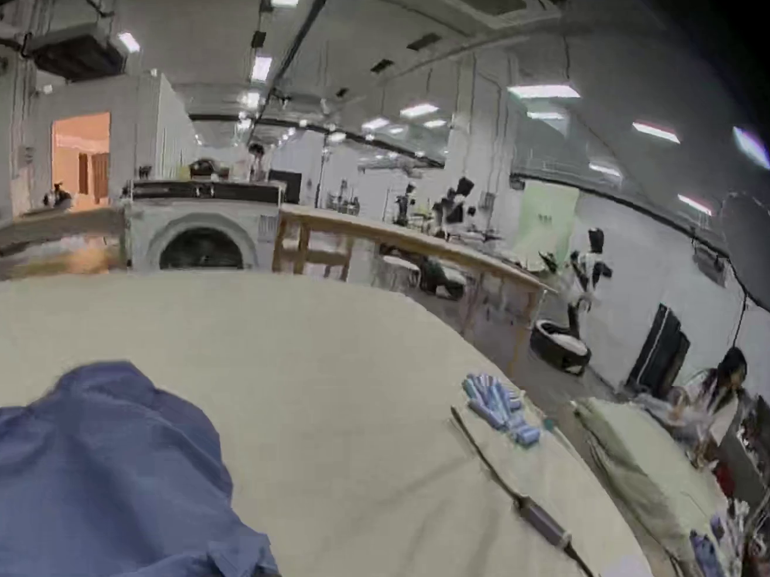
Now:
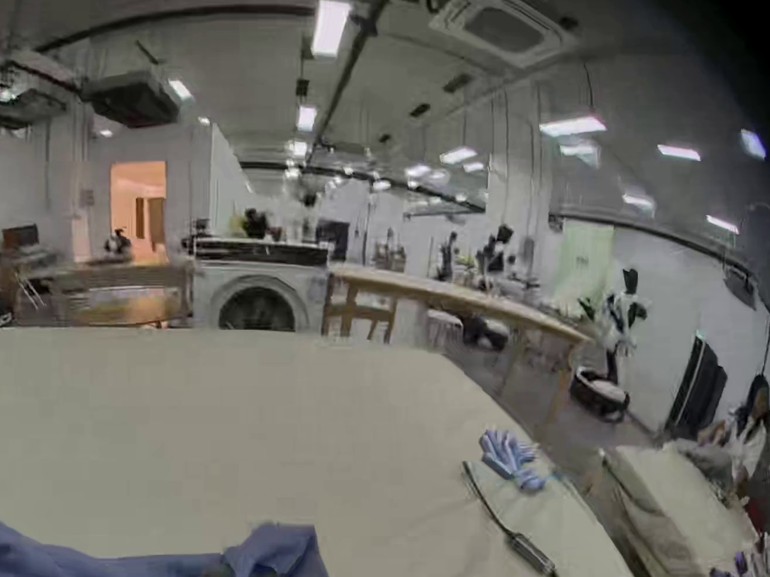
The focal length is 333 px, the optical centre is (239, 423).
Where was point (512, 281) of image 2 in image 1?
[471, 233]
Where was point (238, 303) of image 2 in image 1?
[181, 246]
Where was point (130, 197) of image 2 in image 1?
[73, 153]
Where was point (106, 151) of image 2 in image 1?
[48, 107]
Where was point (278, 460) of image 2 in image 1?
[224, 411]
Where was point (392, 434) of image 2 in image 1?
[364, 376]
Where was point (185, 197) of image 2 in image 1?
[130, 149]
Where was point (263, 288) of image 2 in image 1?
[208, 229]
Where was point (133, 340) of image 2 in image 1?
[59, 287]
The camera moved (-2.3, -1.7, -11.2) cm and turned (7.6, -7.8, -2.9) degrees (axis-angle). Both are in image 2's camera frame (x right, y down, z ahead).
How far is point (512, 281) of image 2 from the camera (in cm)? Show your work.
In image 1: (471, 233)
Lens distortion: too large to triangulate
Depth by eye ≈ 280.4 cm
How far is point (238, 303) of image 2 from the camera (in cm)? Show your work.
In image 1: (181, 246)
Lens distortion: too large to triangulate
Depth by eye ≈ 144.3 cm
